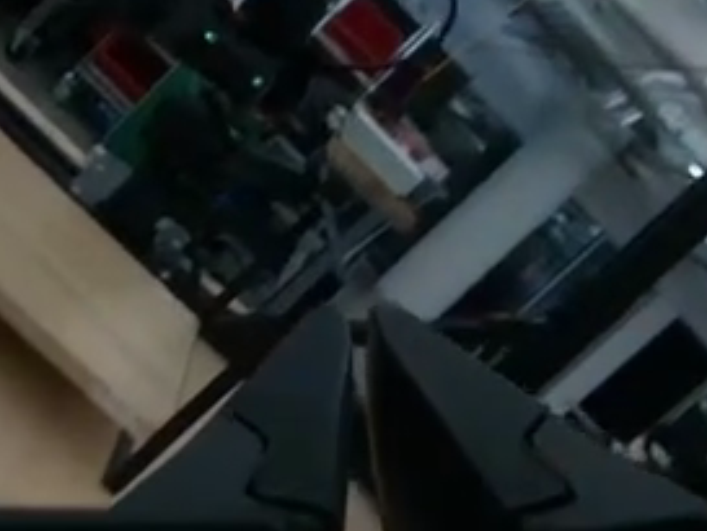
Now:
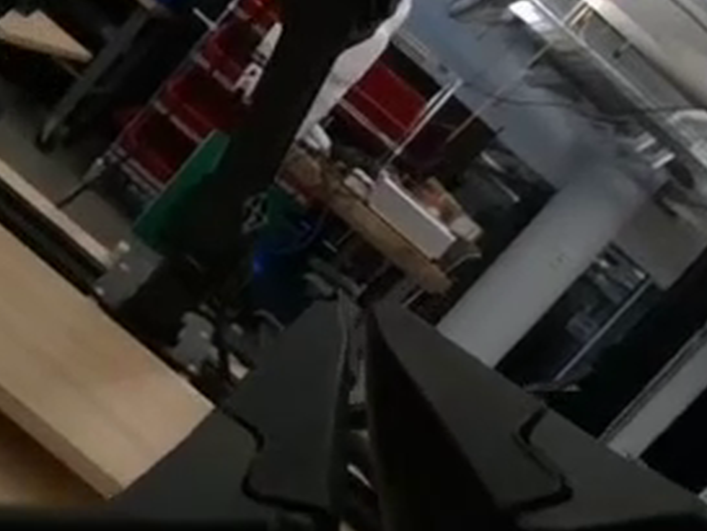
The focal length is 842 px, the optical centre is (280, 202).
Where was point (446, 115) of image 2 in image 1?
[423, 55]
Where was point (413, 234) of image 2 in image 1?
[382, 170]
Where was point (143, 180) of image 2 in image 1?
[114, 98]
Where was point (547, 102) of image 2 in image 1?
[523, 51]
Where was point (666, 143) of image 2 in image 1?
[636, 102]
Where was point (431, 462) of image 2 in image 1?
on the gripper
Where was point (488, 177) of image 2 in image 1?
[457, 123]
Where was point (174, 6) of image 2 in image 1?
out of view
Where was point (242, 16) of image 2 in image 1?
out of view
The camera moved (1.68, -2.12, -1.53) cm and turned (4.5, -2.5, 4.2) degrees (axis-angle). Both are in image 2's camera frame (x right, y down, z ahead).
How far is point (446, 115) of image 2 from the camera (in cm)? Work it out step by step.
Match in image 1: (423, 55)
Lens distortion: small
With the camera's turn undone = (423, 55) rotated by (-4.5, 2.5, -4.2) degrees = (451, 110)
Disparity in x = 451 - 446 = 5 px, too small to triangulate
Estimated depth ~ 463.6 cm
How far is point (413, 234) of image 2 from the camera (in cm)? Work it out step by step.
Match in image 1: (382, 170)
Lens distortion: small
With the camera's turn undone = (382, 170) rotated by (-4.5, 2.5, -4.2) degrees = (419, 227)
Disparity in y = 227 - 234 = -7 px, too small to triangulate
Estimated depth ~ 259.8 cm
